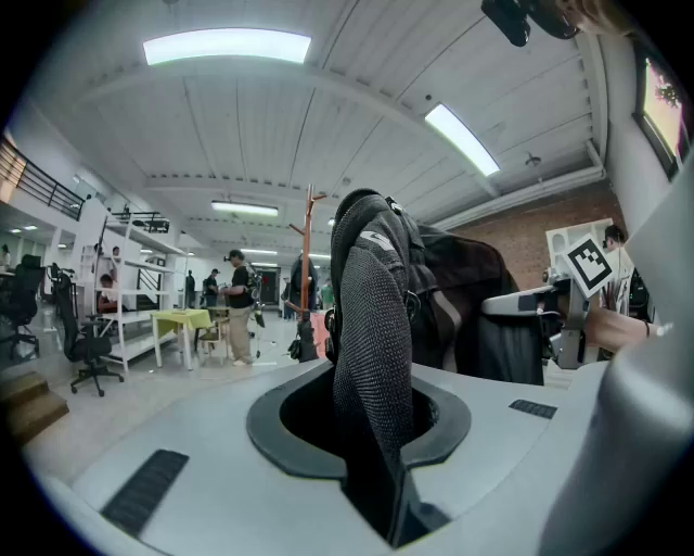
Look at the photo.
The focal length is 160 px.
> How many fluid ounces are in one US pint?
16 fluid ounces
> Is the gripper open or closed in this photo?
It's hard to tell from this view, as the dark fabric item blocks the area between the jaws.
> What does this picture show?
A fisheye view from a gripper shows a dark textured strap or bag part up close, with people, shelves, chairs and a table in a bright, high-ceilinged room behind it.
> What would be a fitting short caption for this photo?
Gripper view of a busy workshop
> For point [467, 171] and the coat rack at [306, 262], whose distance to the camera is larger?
Point [467, 171] lies farther out.
